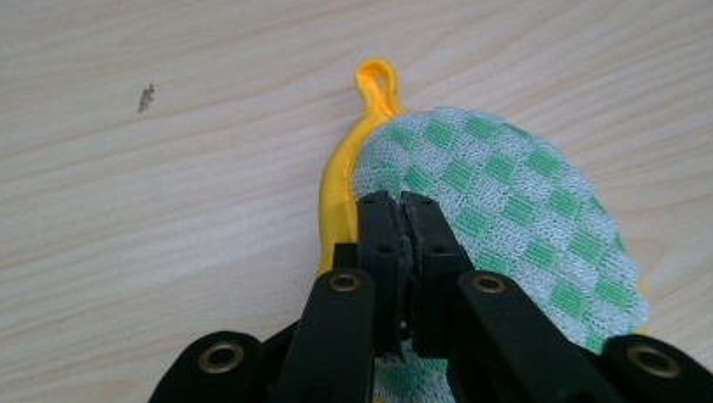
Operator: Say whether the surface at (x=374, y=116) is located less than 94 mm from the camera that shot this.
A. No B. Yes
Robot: A
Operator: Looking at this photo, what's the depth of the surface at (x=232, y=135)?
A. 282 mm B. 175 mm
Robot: B
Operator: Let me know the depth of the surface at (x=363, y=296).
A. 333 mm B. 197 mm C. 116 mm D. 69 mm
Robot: D
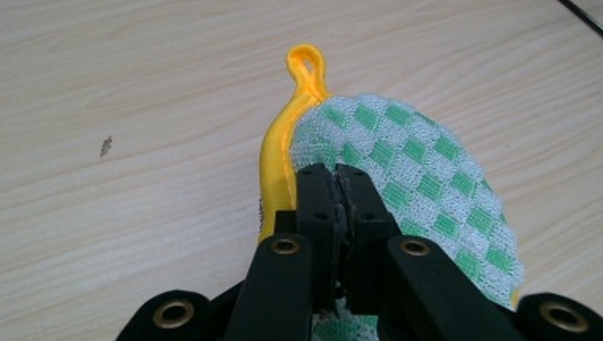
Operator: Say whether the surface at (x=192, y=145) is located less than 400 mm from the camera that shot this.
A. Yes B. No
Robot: A
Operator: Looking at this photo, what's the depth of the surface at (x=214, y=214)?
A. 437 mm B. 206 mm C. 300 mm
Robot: B
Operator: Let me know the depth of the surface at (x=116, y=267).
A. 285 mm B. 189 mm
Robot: B
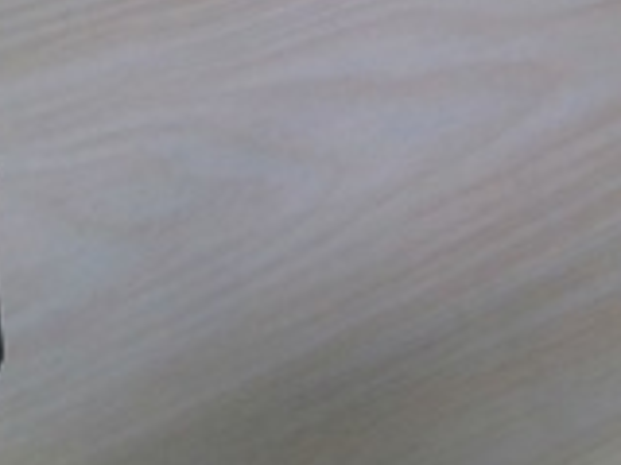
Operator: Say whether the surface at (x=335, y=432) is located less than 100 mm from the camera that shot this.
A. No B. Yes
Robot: A
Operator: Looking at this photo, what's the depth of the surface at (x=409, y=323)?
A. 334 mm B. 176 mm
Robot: B
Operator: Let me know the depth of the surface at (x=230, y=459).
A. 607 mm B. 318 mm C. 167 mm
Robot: C
